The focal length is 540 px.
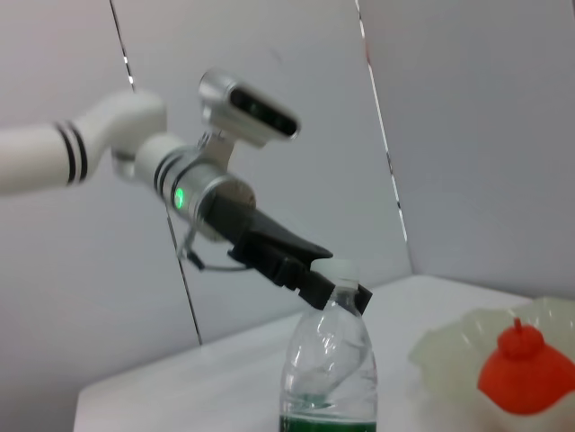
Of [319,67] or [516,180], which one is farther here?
[319,67]

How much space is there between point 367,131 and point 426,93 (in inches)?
5.66

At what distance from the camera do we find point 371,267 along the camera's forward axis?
37.89 inches

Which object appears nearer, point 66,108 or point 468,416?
point 468,416

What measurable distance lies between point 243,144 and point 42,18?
33.0cm

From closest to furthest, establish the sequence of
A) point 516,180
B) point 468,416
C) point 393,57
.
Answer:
point 468,416, point 516,180, point 393,57

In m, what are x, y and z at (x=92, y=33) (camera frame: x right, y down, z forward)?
(-0.289, -0.263, 0.787)

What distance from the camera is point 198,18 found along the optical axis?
82.8 centimetres

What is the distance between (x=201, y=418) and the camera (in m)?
0.602

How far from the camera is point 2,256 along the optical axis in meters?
0.776

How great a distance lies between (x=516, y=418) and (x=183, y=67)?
658 mm

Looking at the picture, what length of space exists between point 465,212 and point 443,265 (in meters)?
0.125

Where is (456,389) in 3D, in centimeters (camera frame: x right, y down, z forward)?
(14.0, 14.8, 47.1)

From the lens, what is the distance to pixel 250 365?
728mm

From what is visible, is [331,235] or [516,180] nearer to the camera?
[516,180]

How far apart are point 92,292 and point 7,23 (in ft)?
1.292

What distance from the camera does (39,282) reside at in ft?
2.605

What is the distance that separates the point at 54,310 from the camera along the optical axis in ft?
2.632

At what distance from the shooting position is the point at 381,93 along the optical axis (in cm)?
92.0

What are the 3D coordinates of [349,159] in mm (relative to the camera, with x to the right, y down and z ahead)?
(96, -99, 931)

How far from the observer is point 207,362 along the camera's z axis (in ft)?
2.564

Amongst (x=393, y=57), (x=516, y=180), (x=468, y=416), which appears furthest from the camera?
(x=393, y=57)

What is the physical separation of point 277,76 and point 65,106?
0.321 m
